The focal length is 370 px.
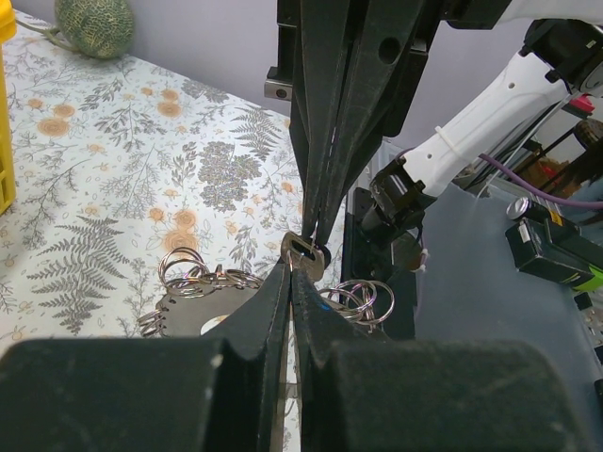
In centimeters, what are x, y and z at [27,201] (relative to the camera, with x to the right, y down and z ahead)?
(-33.3, -3.6, 45.7)

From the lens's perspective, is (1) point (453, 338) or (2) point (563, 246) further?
(2) point (563, 246)

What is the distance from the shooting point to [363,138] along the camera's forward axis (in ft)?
0.515

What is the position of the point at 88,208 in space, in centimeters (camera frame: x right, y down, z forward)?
(-27.0, -2.7, 48.0)

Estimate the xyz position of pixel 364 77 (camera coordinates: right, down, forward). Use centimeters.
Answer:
(2.7, -5.9, 14.4)

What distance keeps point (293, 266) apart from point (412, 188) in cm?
38.6

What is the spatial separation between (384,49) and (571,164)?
8.129ft

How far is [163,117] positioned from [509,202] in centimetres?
77.1

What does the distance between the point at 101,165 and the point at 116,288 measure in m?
0.199

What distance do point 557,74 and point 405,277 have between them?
337mm

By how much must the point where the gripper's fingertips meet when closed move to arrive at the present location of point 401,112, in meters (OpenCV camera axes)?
(0.057, -0.078, 0.041)

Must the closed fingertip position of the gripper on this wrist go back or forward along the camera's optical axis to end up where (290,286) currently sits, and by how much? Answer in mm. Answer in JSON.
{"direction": "back", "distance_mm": 30}

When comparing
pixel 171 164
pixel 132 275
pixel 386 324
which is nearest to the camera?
pixel 132 275

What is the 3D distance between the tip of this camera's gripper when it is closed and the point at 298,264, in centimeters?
1.3

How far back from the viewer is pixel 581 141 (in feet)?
5.872

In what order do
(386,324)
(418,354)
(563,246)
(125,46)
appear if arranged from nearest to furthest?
1. (418,354)
2. (386,324)
3. (125,46)
4. (563,246)

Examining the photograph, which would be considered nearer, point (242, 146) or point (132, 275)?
point (132, 275)

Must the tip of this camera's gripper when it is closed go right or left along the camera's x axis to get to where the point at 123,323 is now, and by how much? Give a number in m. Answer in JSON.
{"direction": "left", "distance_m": 0.190}

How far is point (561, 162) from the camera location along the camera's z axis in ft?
6.809

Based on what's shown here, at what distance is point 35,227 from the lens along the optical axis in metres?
0.441

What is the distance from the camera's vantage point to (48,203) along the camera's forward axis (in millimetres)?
465

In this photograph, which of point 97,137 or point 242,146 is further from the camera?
point 242,146

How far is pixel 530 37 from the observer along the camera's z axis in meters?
0.408

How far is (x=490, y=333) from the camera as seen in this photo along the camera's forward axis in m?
0.597

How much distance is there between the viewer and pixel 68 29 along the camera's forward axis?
1.922 ft

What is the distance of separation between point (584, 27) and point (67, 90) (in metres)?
0.693

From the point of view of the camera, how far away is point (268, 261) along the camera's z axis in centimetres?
52.9
